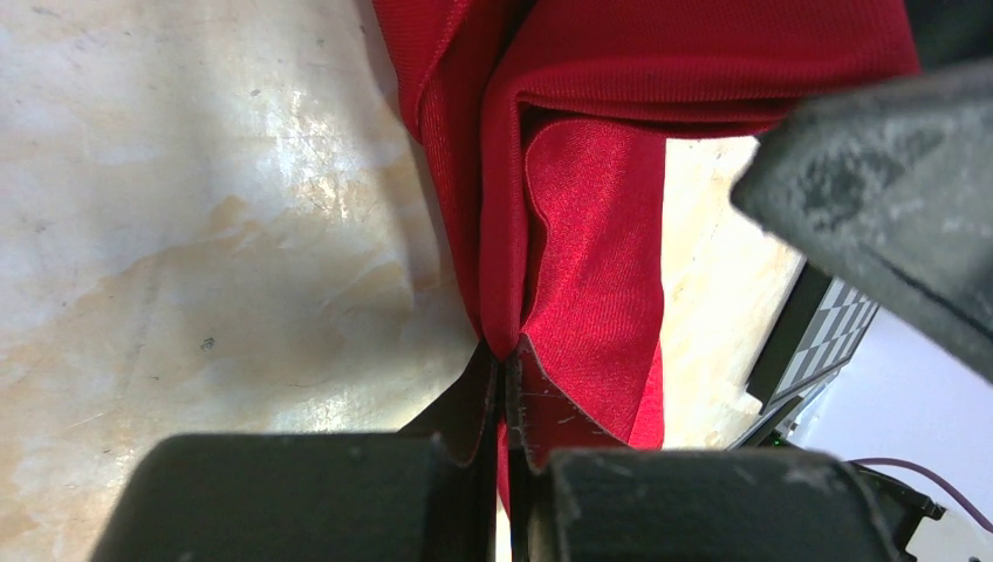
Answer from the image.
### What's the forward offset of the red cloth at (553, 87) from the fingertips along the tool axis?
Close to 0.008 meters.

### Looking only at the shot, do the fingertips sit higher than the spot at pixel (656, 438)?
Yes.

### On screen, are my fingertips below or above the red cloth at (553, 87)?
The fingertips appear below the red cloth at (553, 87) in the photo.

